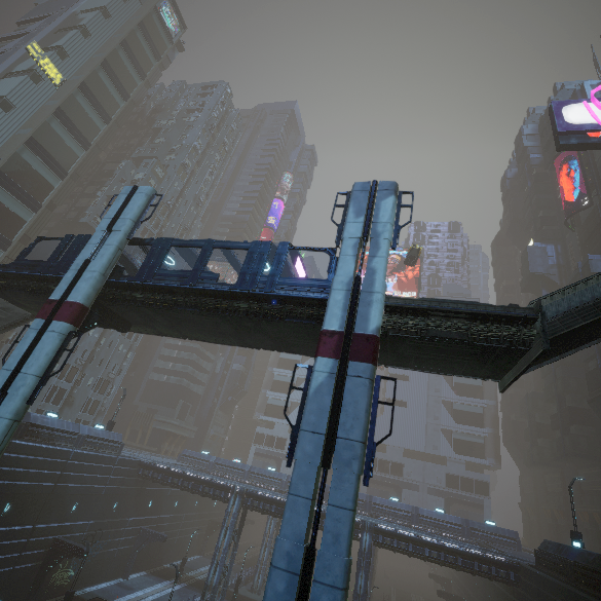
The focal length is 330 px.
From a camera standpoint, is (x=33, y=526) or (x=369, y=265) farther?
(x=33, y=526)

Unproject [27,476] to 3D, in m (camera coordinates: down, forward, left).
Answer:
(14.32, 27.29, 22.21)

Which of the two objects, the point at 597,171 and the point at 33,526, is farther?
the point at 597,171

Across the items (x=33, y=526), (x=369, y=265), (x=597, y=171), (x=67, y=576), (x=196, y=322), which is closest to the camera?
(x=369, y=265)

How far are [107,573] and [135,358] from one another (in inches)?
1670

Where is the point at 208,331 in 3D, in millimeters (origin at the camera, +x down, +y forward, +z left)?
(1741, 18545, 5161)

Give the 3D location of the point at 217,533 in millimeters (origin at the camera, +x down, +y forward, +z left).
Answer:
(40903, 57788, 14532)

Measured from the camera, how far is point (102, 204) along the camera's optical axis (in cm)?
5592

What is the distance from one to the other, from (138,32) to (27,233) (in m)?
37.5

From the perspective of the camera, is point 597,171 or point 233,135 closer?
point 597,171

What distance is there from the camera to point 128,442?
65290 mm

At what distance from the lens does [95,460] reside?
33.2 meters

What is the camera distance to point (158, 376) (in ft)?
235

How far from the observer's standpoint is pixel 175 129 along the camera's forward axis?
66.3m

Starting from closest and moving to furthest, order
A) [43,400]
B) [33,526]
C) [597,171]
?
1. [33,526]
2. [43,400]
3. [597,171]

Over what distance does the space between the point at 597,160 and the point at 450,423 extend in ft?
175

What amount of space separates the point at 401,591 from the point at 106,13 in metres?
110

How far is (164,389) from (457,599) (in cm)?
5991

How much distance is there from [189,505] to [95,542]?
56.4 feet

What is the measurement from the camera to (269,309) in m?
15.1

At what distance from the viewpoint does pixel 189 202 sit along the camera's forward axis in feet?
214

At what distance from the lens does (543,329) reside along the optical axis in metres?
11.2

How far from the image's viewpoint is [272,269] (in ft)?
52.1
